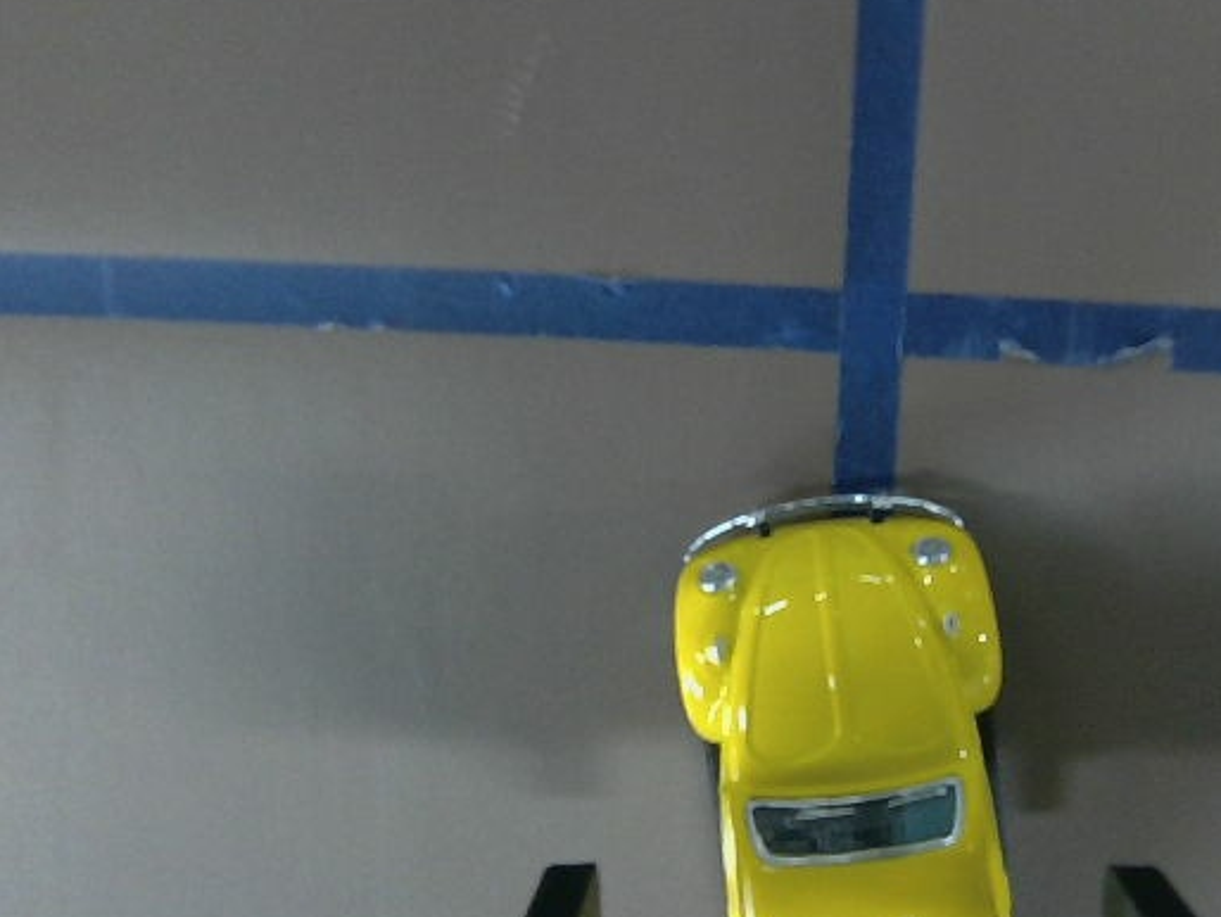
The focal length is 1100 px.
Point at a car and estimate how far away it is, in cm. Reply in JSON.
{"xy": [837, 623], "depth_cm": 14.9}
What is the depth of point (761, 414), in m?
0.173
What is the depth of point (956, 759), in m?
0.147
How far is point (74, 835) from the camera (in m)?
0.188
